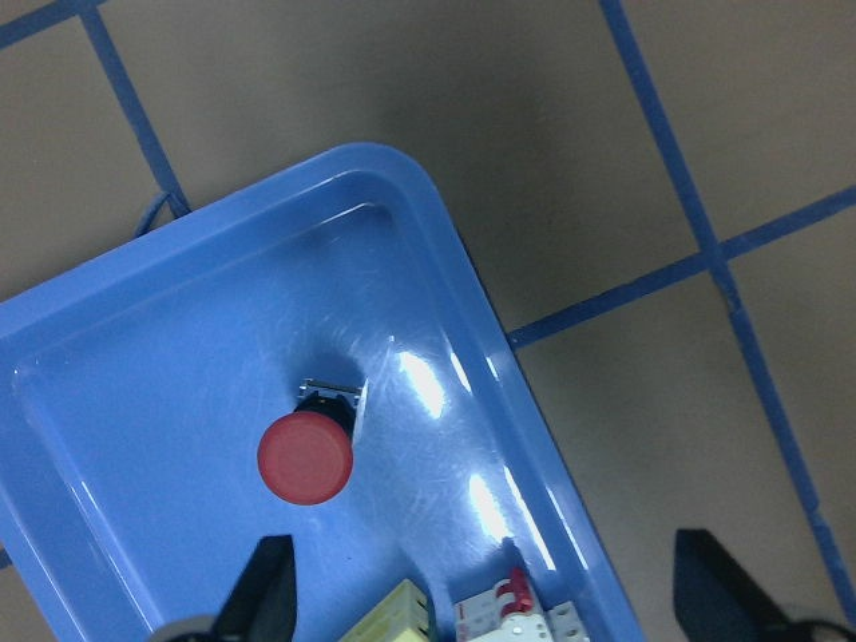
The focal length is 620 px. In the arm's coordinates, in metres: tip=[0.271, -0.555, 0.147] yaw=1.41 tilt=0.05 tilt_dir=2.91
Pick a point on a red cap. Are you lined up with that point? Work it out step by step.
Red cap: pixel (304, 448)
Going straight down, the gripper lands at: (459, 426)
Offset right in the picture ≈ -0.061 m
Offset up in the picture ≈ 0.006 m (measured in the arm's xy plane; from this camera angle, the point appears below the landing spot)
Picture right, in the arm's axes = (cos(yaw), sin(yaw)) = (cos(1.41), sin(1.41)) = (0.160, 0.987)
Picture up, in the arm's axes = (-sin(yaw), cos(yaw)) = (-0.987, 0.160)
Move = offset right * picture right + offset up * picture up = -0.061 * (0.160, 0.987) + 0.006 * (-0.987, 0.160) = (-0.016, -0.059) m
Goal = tip + move = (0.271, -0.555) + (-0.016, -0.059) = (0.255, -0.614) m
Length of the move = sqrt((-0.016)^2 + (-0.059)^2) = 0.061 m
Lined up (within 0.02 m)? 0.061 >= 0.02, so no
